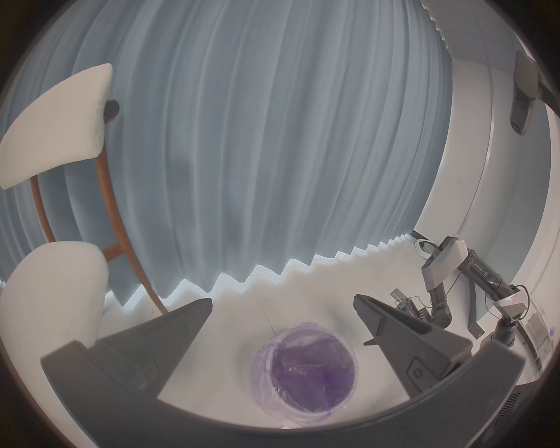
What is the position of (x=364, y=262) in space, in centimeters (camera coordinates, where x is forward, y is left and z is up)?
(105.7, -64.4, -29.4)

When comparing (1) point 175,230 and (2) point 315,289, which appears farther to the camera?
(2) point 315,289

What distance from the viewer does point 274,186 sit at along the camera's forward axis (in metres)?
0.615

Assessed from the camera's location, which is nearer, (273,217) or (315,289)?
(273,217)

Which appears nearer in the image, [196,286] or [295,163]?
[295,163]

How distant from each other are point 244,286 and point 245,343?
286mm

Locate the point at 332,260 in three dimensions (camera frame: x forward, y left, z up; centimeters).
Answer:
(103.0, -36.7, -25.7)

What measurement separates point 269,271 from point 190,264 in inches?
16.49

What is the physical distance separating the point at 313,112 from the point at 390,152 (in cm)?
59.2

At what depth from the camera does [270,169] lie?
558 mm

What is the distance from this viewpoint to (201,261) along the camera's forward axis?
50.5 centimetres

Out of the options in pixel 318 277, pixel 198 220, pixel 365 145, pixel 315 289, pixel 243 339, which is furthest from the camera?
pixel 318 277

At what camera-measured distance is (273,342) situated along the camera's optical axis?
0.301 m

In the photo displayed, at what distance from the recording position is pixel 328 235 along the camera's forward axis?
91.2cm

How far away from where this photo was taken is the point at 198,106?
282 millimetres

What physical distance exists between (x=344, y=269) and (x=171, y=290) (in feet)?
3.296

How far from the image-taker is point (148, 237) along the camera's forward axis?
40.0cm

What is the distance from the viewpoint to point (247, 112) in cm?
37.0

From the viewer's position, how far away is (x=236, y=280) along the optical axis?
0.681 m

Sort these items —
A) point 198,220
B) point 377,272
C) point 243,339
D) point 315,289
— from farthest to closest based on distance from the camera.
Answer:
point 377,272
point 315,289
point 243,339
point 198,220

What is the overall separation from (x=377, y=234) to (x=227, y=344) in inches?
51.48

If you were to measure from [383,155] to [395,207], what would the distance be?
0.579 m

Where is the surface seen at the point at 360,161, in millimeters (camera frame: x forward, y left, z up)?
(662, -395, 314)
